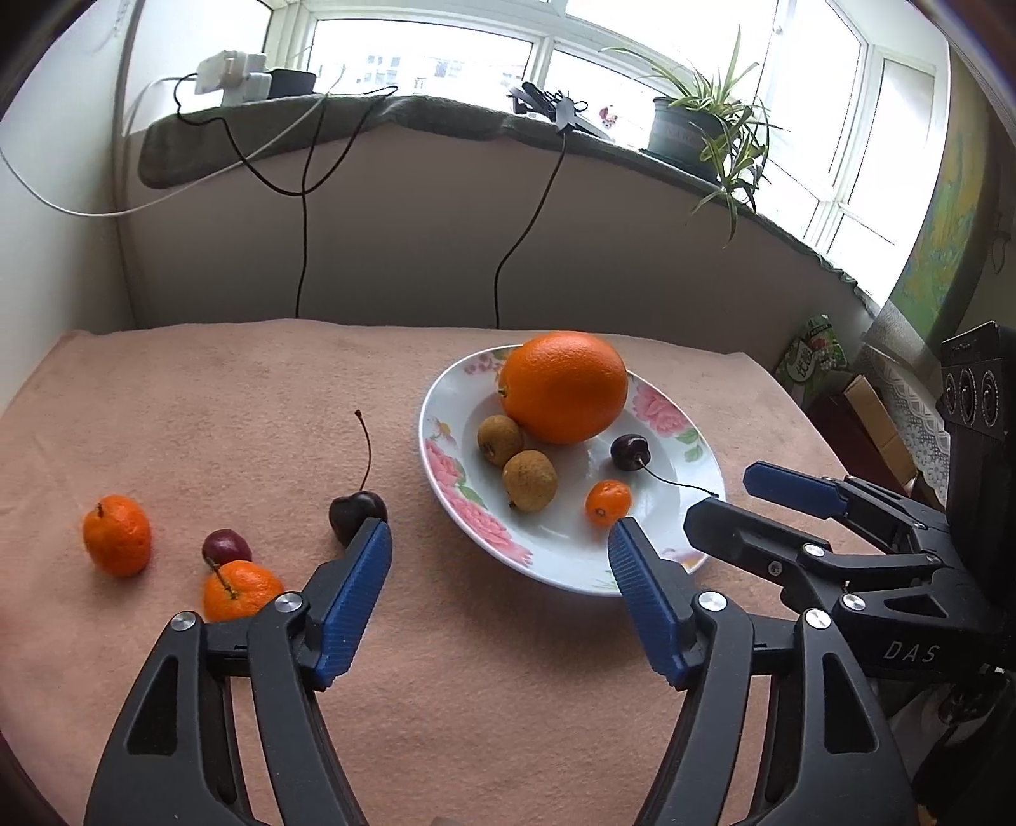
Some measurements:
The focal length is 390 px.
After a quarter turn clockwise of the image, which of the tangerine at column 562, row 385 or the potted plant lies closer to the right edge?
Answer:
the potted plant
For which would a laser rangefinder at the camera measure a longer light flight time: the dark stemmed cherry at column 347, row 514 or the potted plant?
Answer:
the potted plant
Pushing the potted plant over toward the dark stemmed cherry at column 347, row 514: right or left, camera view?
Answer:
left
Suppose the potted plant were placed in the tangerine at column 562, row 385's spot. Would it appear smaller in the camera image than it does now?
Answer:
no
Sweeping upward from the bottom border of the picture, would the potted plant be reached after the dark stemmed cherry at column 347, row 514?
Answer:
yes
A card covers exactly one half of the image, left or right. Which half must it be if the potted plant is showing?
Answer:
left
